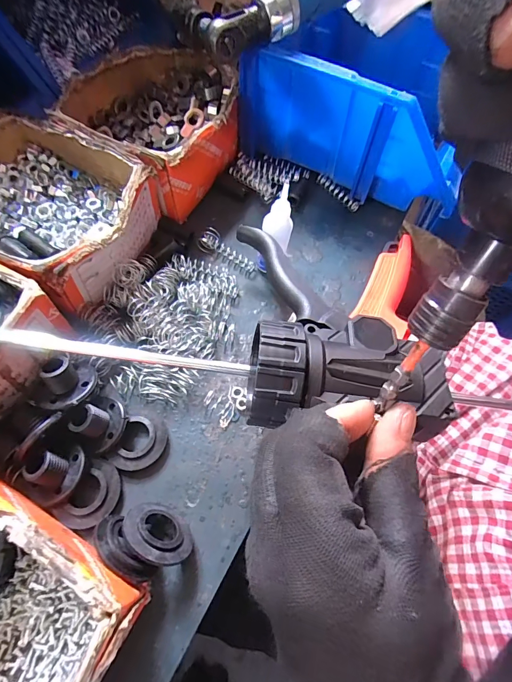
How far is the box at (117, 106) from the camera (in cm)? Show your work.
Edges: (72, 80), (206, 195)
Physical size ≈ 18.0 cm
Apparent size = √((206 − 72)² + (195 − 80)²) = 177 px
Focal length ≈ 380 px
Depth = focal length × physical size ÷ apparent size = 380 × 18.0 ÷ 177 = 38.6 cm
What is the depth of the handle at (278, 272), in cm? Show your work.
Edges: (242, 225), (310, 318)
Physical size ≈ 9.3 cm
Apparent size = √((310 − 242)² + (318 − 225)²) = 115 px
Depth = focal length × physical size ÷ apparent size = 380 × 9.3 ÷ 115 = 30.7 cm
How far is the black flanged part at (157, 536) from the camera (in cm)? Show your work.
Edges: (122, 536), (192, 536)
Physical size ≈ 4.5 cm
Apparent size = 192 − 122 = 70 px
Depth = focal length × physical size ÷ apparent size = 380 × 4.5 ÷ 70 = 24.4 cm
